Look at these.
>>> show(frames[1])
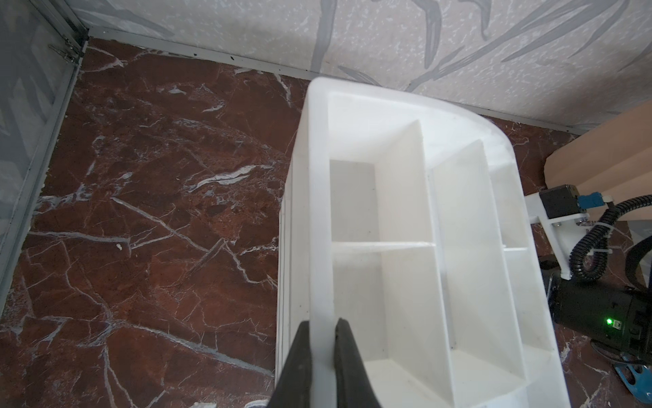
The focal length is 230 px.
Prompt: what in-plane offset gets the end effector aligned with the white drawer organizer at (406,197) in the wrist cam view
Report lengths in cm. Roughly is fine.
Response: 5 cm right and 3 cm up to line up with the white drawer organizer at (406,197).

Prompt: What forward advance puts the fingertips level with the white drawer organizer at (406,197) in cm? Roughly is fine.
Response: 6 cm more.

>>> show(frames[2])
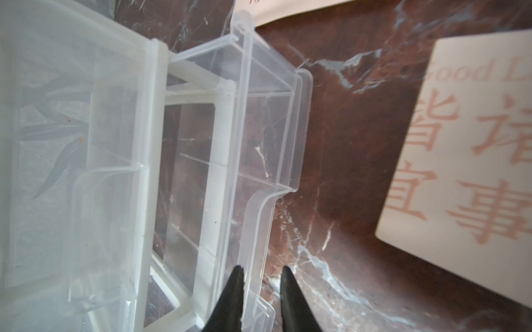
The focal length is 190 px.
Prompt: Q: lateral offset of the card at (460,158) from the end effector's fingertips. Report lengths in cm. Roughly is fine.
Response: It comes to 9 cm right.

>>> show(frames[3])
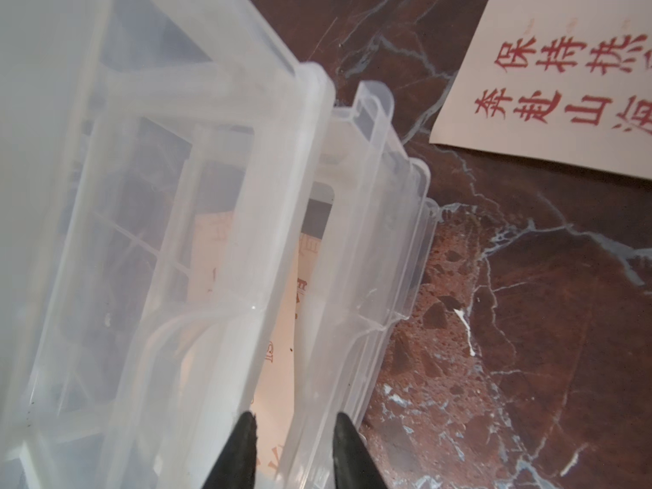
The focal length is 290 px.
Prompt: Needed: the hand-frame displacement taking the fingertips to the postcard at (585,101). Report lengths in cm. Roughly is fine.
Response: The postcard at (585,101) is 16 cm right, 9 cm up and 12 cm forward.

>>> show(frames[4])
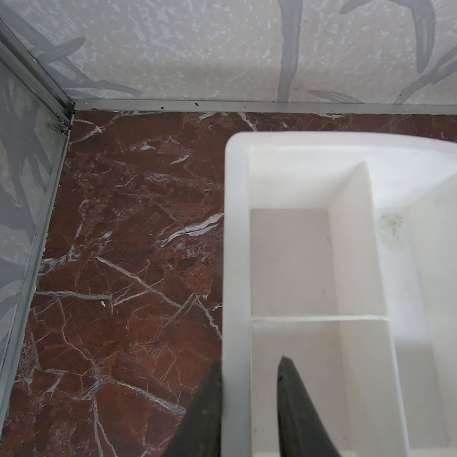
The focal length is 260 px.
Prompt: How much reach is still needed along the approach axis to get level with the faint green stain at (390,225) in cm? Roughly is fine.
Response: 8 cm along the approach axis.

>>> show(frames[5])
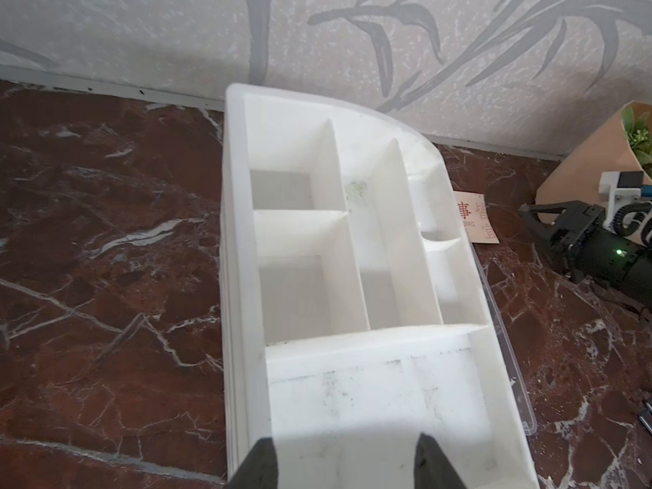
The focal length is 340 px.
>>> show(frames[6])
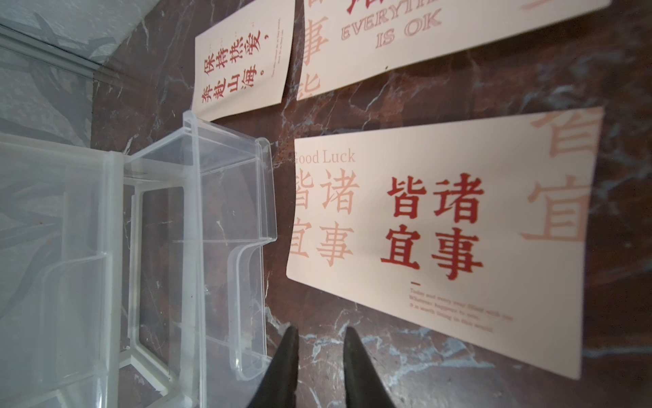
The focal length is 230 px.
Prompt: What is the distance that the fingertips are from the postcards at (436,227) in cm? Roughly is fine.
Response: approx 7 cm

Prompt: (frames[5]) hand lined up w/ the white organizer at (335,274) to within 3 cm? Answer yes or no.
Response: yes

